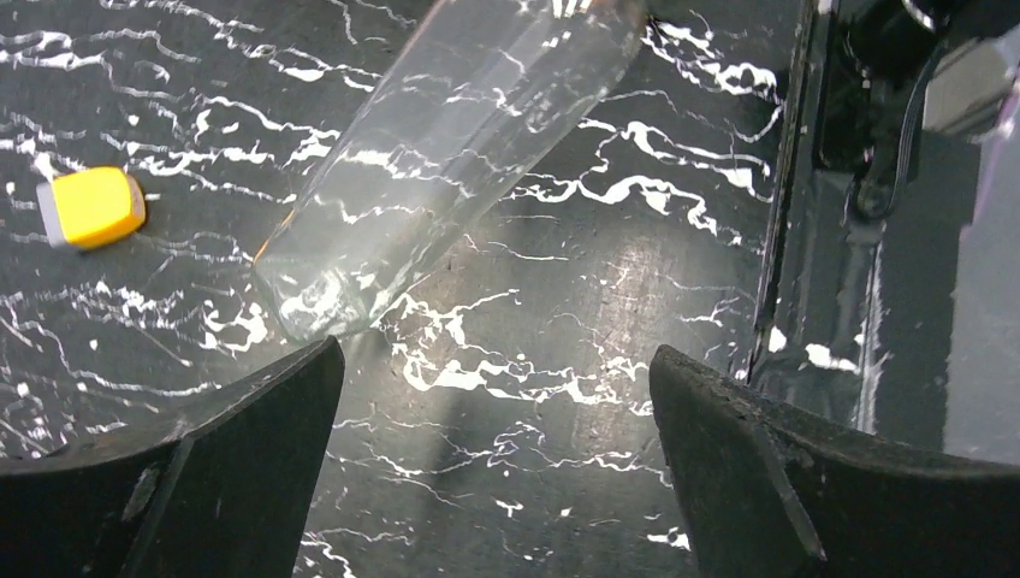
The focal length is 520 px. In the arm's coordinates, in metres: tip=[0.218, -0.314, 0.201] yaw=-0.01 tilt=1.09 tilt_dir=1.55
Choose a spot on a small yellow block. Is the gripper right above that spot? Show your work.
Small yellow block: at (90, 207)
Going straight down, the gripper lands at: (487, 385)
Error right in the picture ≈ -0.251 m
Error up in the picture ≈ 0.106 m
Picture right, in the arm's axes = (cos(yaw), sin(yaw)) = (cos(-0.01), sin(-0.01)) = (1.000, -0.010)
Picture up, in the arm's axes = (-sin(yaw), cos(yaw)) = (0.010, 1.000)
Move = error right × picture right + error up × picture up = -0.251 × (1.000, -0.010) + 0.106 × (0.010, 1.000) = (-0.250, 0.109) m
New position = tip + move = (0.218, -0.314) + (-0.250, 0.109) = (-0.032, -0.205) m
Length of the move = √((-0.250)² + 0.109²) = 0.273 m
Lined up (within 0.02 m)? 0.273 ≥ 0.02, so no
